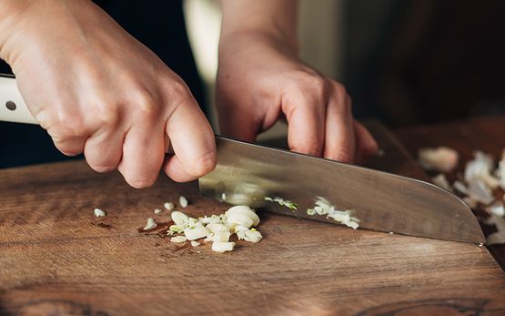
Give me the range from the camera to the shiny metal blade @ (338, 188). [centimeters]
I'd say 59.1 centimeters.
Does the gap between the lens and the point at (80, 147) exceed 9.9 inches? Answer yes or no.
yes
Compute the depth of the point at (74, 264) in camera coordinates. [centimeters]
Around 55.7 centimeters.
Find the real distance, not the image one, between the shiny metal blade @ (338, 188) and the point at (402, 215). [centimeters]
It comes to 4.0 centimeters.
